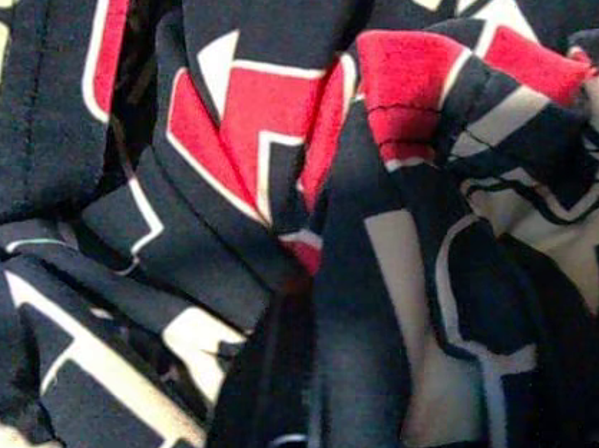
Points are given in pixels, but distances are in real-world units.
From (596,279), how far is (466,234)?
0.97 inches

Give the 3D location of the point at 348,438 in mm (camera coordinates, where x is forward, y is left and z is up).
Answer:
(66, -6, -24)

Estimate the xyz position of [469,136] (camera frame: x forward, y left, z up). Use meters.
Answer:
(0.089, -0.027, 0.014)

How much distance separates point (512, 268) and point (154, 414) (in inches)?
2.36

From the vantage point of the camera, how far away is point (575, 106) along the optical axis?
0.088m

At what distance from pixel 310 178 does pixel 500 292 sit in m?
0.042

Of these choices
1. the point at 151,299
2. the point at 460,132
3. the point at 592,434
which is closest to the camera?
the point at 592,434

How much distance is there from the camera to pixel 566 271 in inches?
3.53

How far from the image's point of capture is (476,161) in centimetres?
9.1

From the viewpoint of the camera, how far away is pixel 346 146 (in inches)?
3.34

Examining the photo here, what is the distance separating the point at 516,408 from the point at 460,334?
0.011 m

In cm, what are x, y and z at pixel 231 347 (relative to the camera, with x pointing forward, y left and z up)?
(10.5, 1.2, -2.2)

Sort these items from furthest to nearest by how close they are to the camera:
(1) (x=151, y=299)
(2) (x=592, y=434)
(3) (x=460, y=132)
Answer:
1. (1) (x=151, y=299)
2. (3) (x=460, y=132)
3. (2) (x=592, y=434)

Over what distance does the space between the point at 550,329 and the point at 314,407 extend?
0.032 m

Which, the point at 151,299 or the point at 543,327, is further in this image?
the point at 151,299

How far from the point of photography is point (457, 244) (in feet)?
0.265

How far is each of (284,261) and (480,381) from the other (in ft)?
0.146

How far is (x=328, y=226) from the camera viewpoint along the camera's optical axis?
8.2cm

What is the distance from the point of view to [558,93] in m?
0.090

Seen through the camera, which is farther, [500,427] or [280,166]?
[280,166]

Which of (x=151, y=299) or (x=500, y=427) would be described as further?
(x=151, y=299)

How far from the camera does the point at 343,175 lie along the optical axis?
84 millimetres

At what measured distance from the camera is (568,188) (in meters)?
0.090
